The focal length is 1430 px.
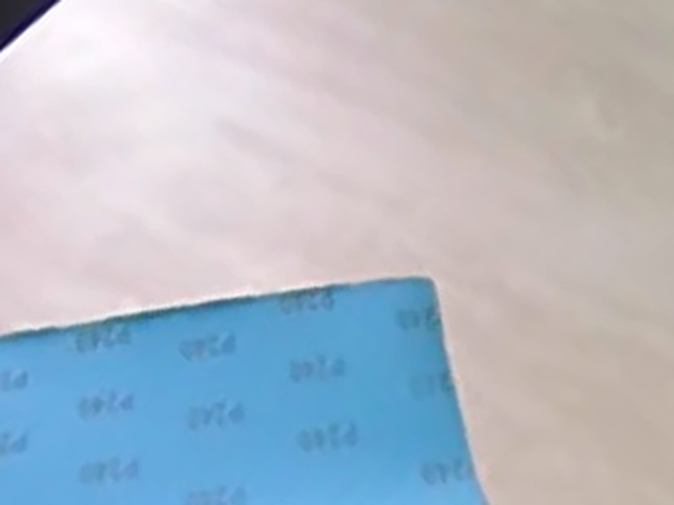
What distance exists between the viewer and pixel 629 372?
2.071ft

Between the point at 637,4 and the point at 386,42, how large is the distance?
0.447ft

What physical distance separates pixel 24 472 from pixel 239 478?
96mm

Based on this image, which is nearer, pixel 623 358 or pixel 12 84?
pixel 623 358

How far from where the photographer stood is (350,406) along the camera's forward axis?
628 millimetres

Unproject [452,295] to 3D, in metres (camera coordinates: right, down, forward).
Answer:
(0.053, 0.020, 0.662)

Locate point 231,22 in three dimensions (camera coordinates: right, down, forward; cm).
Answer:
(-5.9, -12.8, 79.7)

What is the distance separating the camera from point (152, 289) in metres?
0.69

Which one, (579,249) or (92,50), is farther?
(92,50)

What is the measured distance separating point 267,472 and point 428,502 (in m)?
0.07

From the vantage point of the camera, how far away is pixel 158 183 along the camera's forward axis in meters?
0.73

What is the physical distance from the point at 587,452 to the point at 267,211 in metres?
0.21

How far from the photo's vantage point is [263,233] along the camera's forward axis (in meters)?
0.71

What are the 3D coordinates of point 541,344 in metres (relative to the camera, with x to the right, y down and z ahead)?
(0.092, 0.041, 0.643)

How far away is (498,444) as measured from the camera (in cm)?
61.0

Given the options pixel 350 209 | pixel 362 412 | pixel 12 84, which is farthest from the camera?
pixel 12 84

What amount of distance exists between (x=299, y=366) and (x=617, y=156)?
0.20 metres

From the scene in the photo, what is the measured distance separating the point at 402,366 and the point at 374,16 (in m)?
0.24

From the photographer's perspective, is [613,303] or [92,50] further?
[92,50]

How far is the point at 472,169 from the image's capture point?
27.84 inches

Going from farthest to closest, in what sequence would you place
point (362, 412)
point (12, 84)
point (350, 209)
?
point (12, 84) > point (350, 209) > point (362, 412)

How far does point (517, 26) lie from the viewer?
0.77 m

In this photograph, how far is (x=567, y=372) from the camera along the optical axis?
63.2 cm
